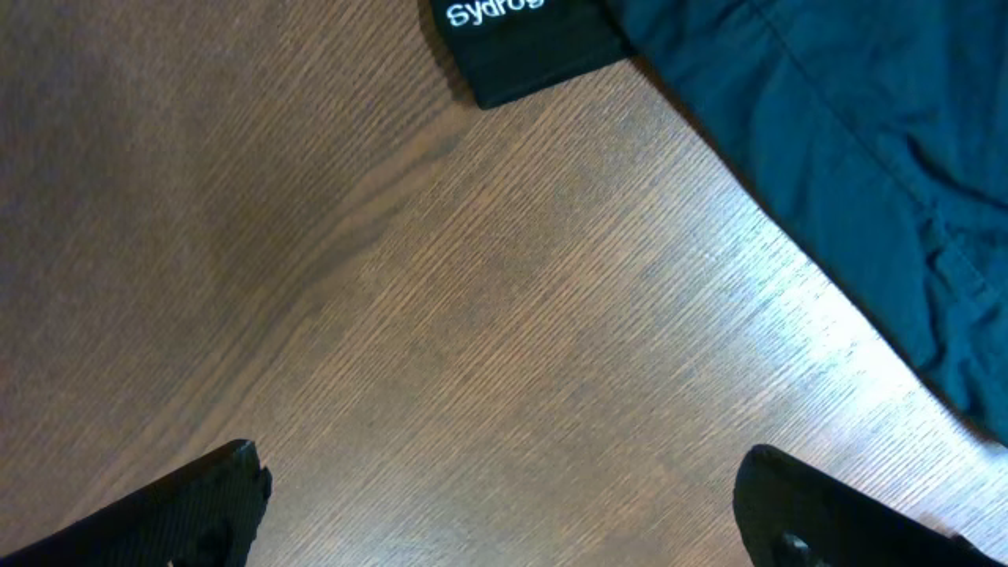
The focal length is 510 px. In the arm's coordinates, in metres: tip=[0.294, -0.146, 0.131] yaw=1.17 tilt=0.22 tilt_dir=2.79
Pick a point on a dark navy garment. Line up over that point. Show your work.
Dark navy garment: at (841, 92)
Spot straight below the gripper: (504, 293)
Error right in the image ≈ 0.140 m
Error up in the image ≈ 0.089 m
Image right, in the arm's axes = (cos(yaw), sin(yaw)) = (cos(1.17), sin(1.17)) = (0.390, 0.921)
Image up, in the arm's axes = (-sin(yaw), cos(yaw)) = (-0.921, 0.390)
Move = error right * image right + error up * image up = 0.140 * (0.390, 0.921) + 0.089 * (-0.921, 0.390) = (-0.027, 0.164) m
New position = tip + move = (0.294, -0.146) + (-0.027, 0.164) = (0.267, 0.018) m
Length of the move = sqrt((-0.027)^2 + 0.164^2) = 0.166 m
Lined up to begin with (within 0.02 m)? 0.166 >= 0.02, so no
